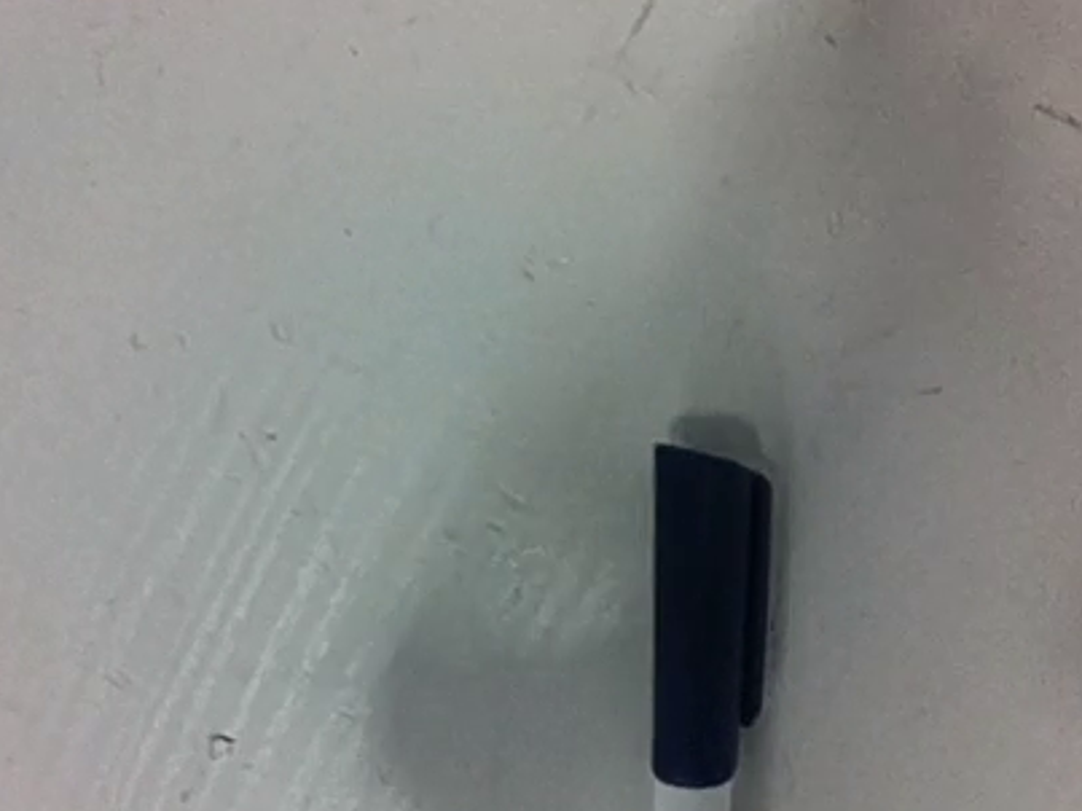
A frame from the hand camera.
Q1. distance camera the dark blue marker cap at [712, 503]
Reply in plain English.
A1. From where the picture was taken, the dark blue marker cap at [712, 503] is about 11.1 cm away.

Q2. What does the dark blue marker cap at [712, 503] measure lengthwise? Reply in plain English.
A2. At full length, the dark blue marker cap at [712, 503] measures close to 4.2 cm.

